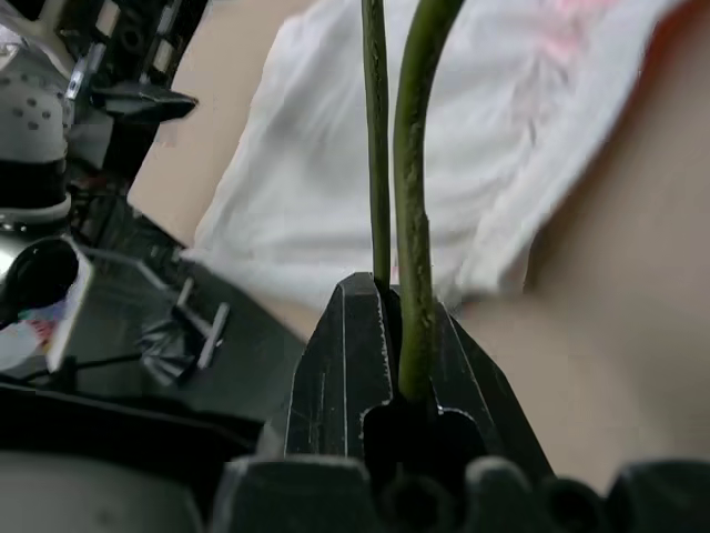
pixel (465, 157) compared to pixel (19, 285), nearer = pixel (465, 157)
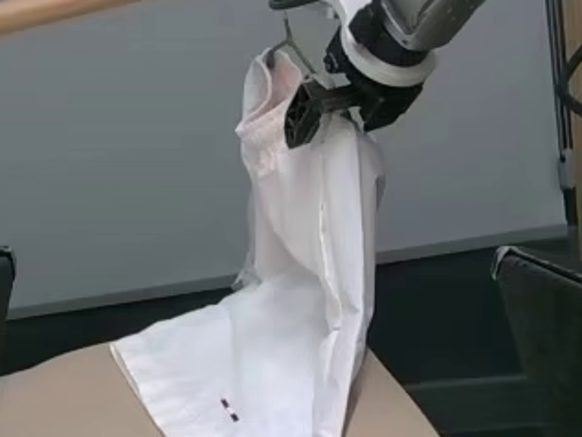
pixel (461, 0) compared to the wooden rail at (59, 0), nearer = pixel (461, 0)
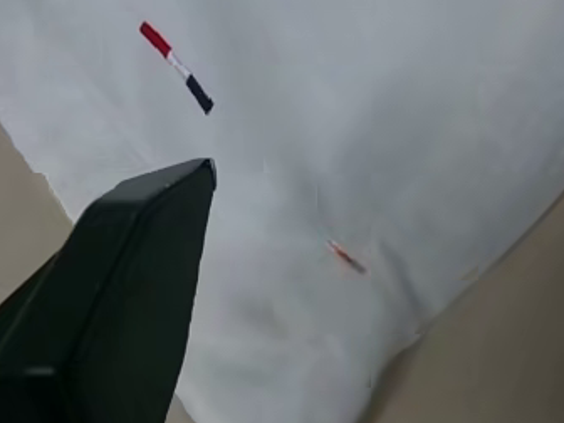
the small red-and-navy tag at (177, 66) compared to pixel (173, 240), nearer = pixel (173, 240)
